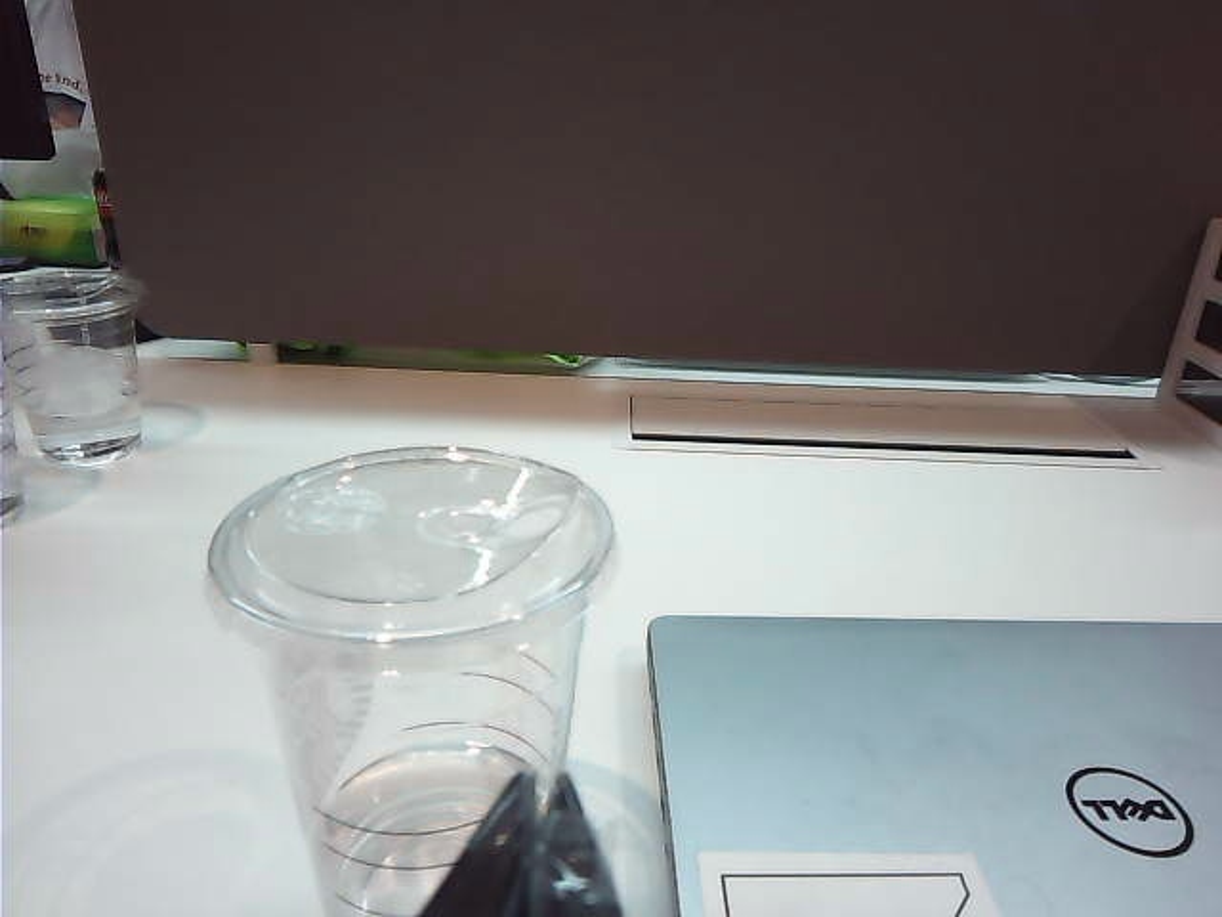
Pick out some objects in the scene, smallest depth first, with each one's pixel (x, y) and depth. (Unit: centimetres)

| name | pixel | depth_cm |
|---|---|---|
| silver laptop | [810, 767] | 31.4 |
| clear plastic cup | [69, 342] | 52.4 |
| dark desk divider panel | [928, 184] | 67.2 |
| dark desk divider panel | [25, 132] | 72.1 |

